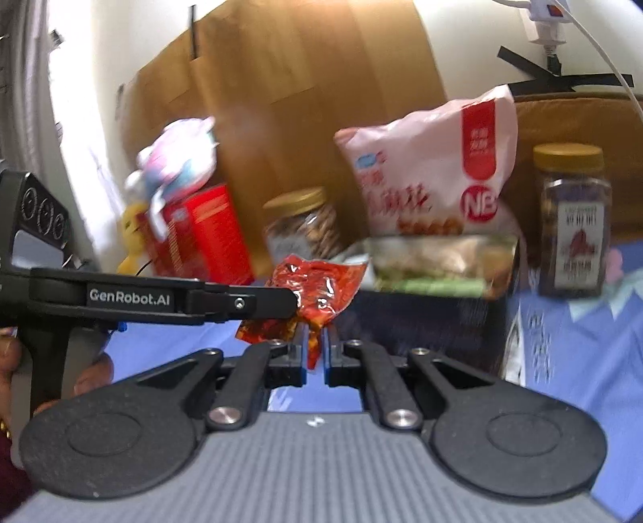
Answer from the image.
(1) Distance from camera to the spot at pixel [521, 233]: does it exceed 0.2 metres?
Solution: Yes.
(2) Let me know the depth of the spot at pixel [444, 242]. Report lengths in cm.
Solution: Approximately 30.2 centimetres.
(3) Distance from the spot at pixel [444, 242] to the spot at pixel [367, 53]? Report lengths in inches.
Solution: Approximately 10.6 inches.
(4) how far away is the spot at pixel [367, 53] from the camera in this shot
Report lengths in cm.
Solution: Approximately 33.0 centimetres.
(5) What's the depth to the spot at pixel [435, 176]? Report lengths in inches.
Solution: Approximately 12.0 inches.
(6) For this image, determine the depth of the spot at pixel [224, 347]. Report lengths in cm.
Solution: Approximately 36.5 centimetres.
